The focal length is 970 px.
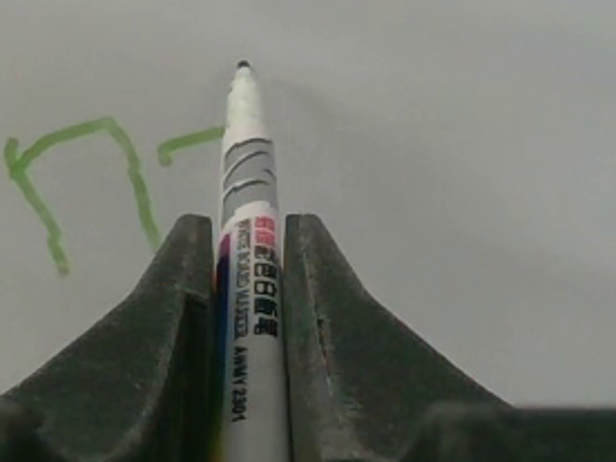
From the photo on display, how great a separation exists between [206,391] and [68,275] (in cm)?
15.4

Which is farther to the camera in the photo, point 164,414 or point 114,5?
point 114,5

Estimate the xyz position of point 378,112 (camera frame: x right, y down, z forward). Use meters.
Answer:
(0.017, -0.029, 0.239)

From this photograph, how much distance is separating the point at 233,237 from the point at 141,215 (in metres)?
0.113

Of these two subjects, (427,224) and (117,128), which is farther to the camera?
(427,224)

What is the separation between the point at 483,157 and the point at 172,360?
17.1 centimetres

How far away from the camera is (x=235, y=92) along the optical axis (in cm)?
20.0

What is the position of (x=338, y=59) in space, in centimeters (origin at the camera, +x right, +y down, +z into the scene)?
(0.7, -4.1, 23.1)

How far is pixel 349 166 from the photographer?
0.806ft

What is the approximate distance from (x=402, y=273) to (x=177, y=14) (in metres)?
0.093

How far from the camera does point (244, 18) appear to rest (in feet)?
0.733

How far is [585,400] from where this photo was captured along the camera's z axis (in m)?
0.293

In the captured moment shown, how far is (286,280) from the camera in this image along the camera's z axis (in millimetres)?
126

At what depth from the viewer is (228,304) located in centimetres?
12.1

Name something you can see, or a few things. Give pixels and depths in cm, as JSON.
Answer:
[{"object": "short horizontal stroke", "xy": [193, 139], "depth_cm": 23.7}, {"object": "green-ended marker", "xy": [244, 324], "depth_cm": 11.6}]

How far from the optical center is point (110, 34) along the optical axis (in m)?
0.222

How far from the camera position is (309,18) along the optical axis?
0.738 feet

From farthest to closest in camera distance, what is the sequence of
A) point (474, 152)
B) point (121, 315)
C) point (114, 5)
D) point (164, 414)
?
point (474, 152) > point (114, 5) > point (121, 315) > point (164, 414)
